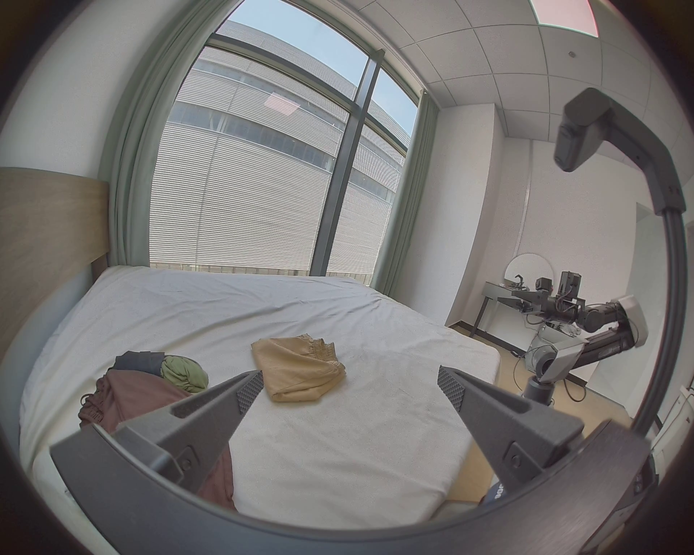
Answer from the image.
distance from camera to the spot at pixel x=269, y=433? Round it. Roughly 12 inches.
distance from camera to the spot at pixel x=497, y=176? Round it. Roughly 73 inches.
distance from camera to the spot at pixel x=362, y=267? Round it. Roughly 83 inches.
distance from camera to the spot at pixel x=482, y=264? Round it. Roughly 89 inches.
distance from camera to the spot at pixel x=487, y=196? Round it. Roughly 68 inches.
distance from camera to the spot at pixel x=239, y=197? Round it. Roughly 46 inches.
